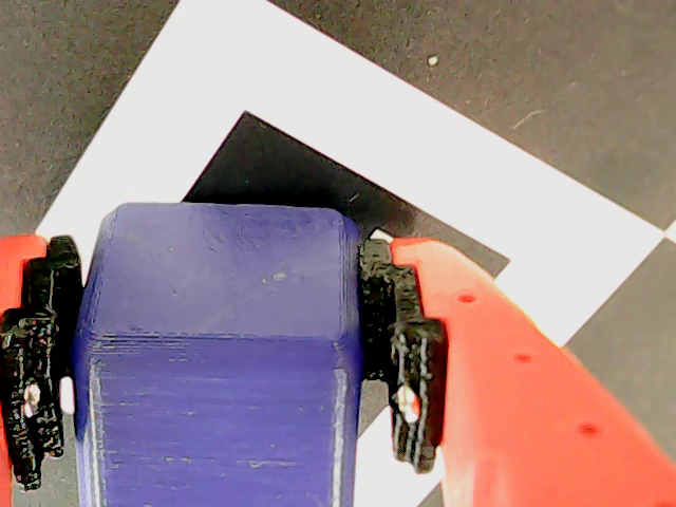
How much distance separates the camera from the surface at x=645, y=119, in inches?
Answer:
2.6 inches
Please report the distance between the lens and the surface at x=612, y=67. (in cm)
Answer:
6.4 centimeters
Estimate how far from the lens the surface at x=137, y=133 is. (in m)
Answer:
0.067 meters
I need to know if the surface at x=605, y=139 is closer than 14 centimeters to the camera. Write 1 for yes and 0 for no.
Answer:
1
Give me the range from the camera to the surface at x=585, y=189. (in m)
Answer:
0.069 meters
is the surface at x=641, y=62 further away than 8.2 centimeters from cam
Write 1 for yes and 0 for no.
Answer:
0
